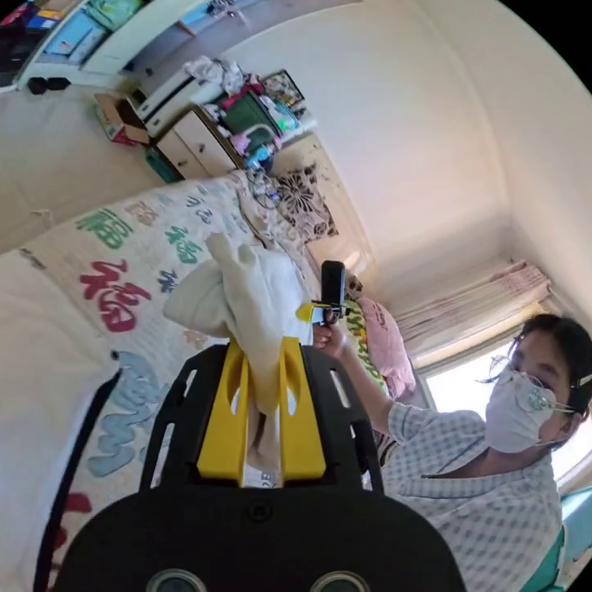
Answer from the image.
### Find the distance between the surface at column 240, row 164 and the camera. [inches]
65 in.

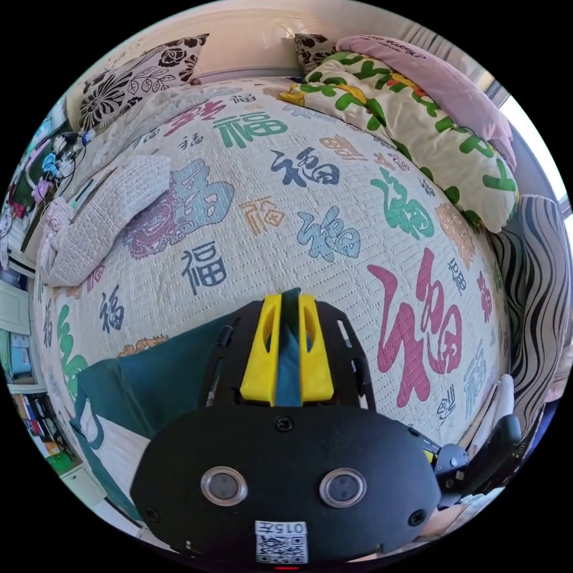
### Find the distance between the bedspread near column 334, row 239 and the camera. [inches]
9 in.

